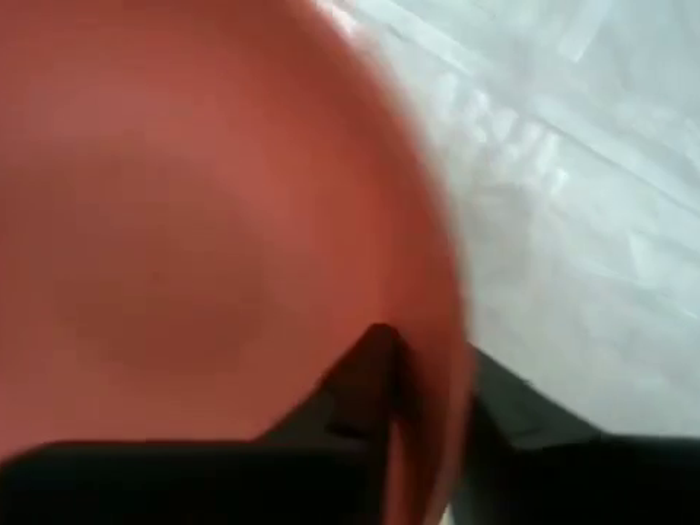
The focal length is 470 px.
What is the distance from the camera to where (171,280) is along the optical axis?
0.434ft

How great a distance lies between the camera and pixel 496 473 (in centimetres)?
6.2

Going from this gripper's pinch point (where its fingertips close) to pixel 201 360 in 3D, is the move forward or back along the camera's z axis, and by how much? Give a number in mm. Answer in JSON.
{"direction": "forward", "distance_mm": 25}

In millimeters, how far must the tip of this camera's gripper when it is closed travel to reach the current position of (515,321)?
67

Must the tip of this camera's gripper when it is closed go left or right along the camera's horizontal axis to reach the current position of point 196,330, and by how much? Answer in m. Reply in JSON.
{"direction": "left", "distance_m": 0.056}

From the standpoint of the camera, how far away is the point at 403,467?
3.54 inches

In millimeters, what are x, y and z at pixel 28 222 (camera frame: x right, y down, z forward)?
(-86, -11, 128)

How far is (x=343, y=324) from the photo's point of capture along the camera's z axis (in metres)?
0.117

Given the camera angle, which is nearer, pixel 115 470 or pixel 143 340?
pixel 115 470

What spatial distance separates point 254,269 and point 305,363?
0.094ft

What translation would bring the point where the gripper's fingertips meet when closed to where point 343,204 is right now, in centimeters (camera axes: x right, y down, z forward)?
(-1.5, -3.3, 0.1)

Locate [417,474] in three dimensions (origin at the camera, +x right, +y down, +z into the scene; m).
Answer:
(0.012, 0.039, 0.085)

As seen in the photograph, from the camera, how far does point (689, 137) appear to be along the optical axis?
0.147 metres

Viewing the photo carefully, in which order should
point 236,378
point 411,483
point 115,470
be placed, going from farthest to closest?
1. point 236,378
2. point 411,483
3. point 115,470

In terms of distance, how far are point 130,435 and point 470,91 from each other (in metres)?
0.140

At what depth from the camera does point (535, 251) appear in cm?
15.4

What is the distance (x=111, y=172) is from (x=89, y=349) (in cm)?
5.1

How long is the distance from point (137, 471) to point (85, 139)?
0.364 feet

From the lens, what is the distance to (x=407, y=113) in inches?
5.63

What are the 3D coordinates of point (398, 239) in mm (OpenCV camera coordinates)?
(10, -5, 99)

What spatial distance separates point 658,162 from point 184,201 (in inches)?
5.76

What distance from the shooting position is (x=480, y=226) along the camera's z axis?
0.152 m

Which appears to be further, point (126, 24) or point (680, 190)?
point (680, 190)

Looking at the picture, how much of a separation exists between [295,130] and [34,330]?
95 millimetres

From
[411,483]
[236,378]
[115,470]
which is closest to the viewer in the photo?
[115,470]

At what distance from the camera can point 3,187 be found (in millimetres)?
123
